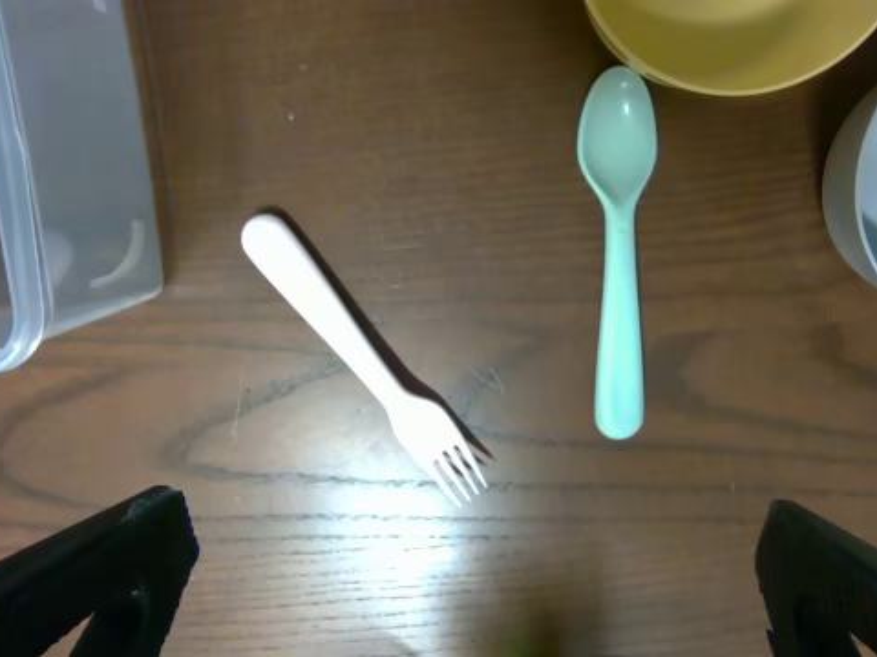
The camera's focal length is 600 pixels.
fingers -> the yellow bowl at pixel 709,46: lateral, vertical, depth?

right: 9.9 centimeters / up: 7.5 centimeters / forward: 19.6 centimeters

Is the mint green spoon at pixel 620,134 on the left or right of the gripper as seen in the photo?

right

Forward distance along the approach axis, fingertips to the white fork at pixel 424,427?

16.1 centimeters

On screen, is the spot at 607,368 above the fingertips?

yes

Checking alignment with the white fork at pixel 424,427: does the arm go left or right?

left

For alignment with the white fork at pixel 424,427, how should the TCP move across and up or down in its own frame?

left: 2.0 centimeters / down: 8.8 centimeters

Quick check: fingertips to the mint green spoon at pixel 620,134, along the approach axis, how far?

18.6 centimeters

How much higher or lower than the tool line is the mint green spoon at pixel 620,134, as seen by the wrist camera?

up: 4.2 centimeters

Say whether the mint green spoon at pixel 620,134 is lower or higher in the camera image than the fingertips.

higher

